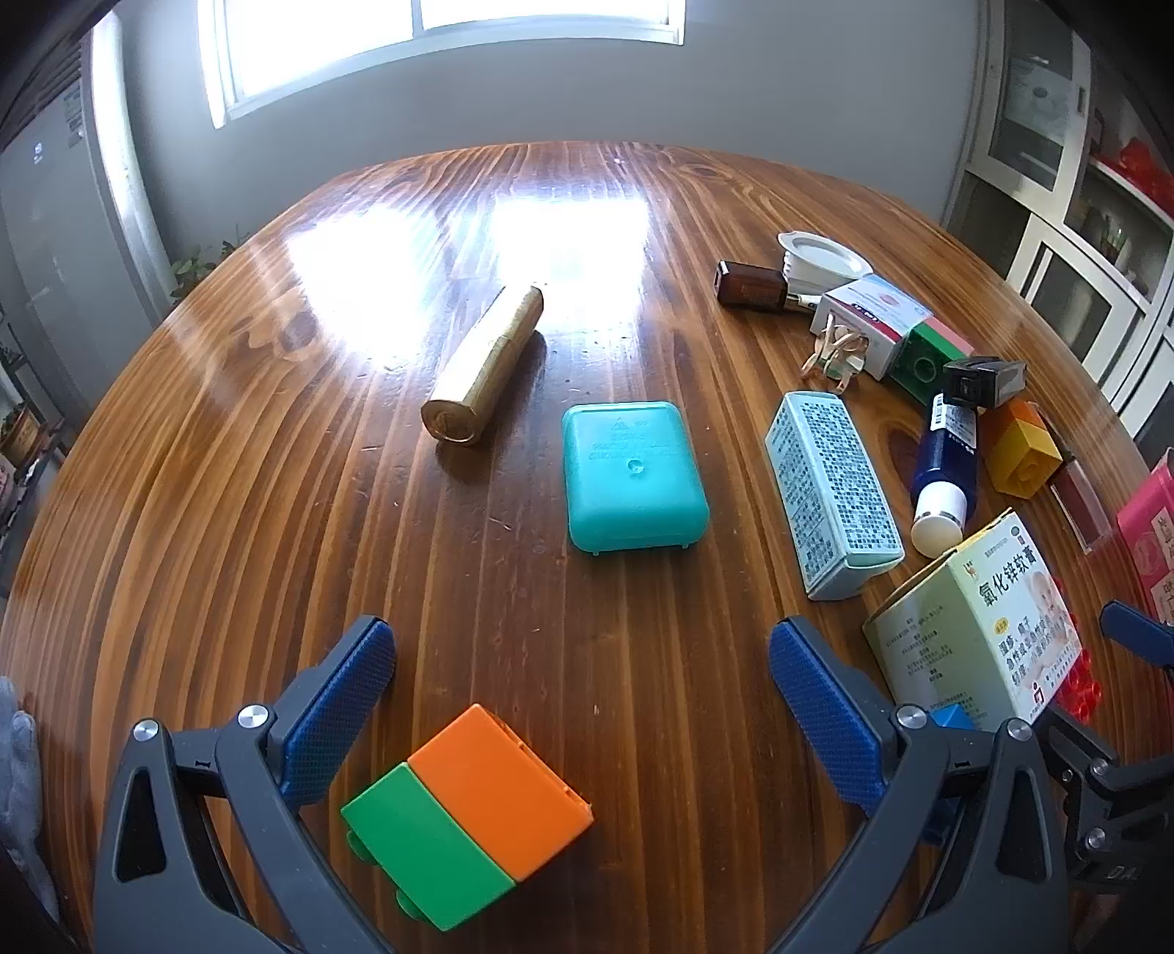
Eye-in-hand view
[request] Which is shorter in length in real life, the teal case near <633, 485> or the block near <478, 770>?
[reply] The block.
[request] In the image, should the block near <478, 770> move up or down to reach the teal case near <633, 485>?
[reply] Up.
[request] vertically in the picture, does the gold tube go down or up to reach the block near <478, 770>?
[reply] Down.
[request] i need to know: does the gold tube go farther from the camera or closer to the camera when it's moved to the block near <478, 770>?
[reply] Closer.
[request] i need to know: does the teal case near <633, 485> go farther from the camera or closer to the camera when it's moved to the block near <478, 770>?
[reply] Closer.
